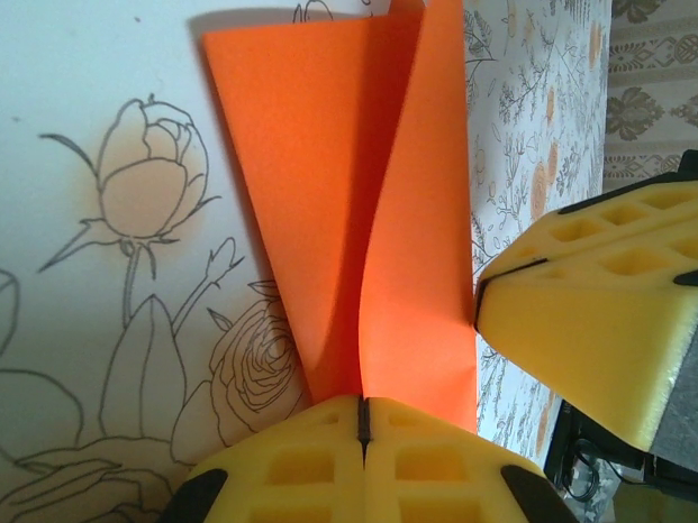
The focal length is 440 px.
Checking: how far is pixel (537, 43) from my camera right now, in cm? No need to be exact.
22

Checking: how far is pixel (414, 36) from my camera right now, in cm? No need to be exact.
10

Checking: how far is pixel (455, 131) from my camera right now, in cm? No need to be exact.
10

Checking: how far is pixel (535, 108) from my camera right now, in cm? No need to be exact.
23

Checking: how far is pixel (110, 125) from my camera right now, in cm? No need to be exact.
5

